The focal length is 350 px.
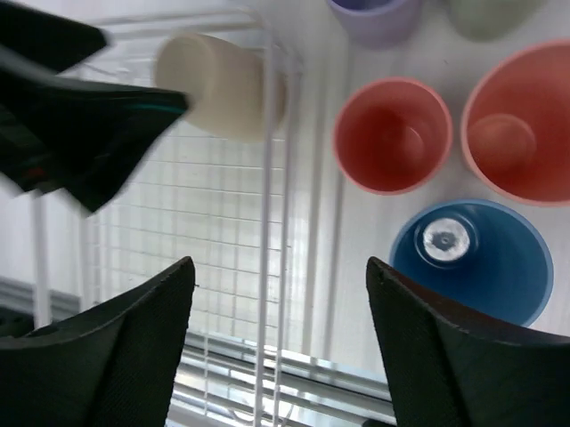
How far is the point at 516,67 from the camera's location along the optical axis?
0.20m

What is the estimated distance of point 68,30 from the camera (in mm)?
220

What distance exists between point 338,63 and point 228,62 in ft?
0.49

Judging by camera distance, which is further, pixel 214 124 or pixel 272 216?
pixel 272 216

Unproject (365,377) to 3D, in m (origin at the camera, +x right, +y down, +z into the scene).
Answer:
(0.086, 0.171, 0.363)

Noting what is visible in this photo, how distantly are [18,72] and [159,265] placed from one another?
345 millimetres

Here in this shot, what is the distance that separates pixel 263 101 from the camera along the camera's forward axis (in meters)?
0.27

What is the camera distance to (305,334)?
38.0 cm

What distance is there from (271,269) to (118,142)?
0.795 ft

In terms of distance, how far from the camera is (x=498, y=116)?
0.970 feet

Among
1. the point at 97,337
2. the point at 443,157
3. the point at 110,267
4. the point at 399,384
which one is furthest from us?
the point at 110,267

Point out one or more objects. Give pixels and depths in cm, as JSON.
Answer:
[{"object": "blue cup", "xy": [468, 258], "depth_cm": 31.6}, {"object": "coral cup", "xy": [392, 133], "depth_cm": 32.7}]

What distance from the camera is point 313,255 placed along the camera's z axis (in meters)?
0.37

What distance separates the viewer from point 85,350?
66 millimetres

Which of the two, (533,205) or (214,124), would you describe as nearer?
(533,205)

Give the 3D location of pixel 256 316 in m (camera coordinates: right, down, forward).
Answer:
(-0.031, 0.117, 0.399)

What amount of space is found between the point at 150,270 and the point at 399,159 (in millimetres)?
329

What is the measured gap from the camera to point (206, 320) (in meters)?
0.42
